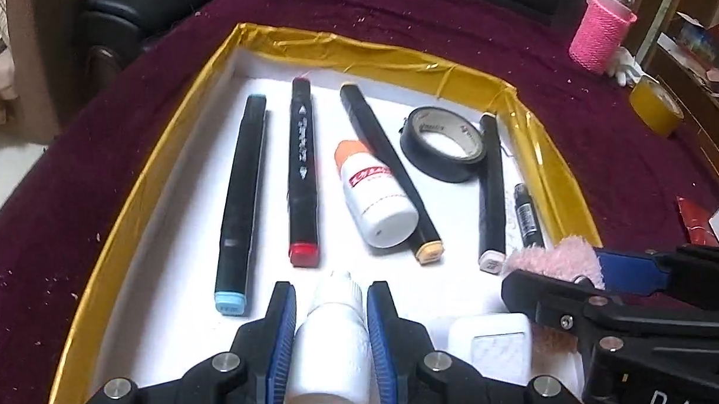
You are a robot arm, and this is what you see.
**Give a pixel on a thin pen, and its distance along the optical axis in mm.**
528,214, 202 mm

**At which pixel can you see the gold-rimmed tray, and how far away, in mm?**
145,179, 135 mm

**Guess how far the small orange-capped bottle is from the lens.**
~168 mm

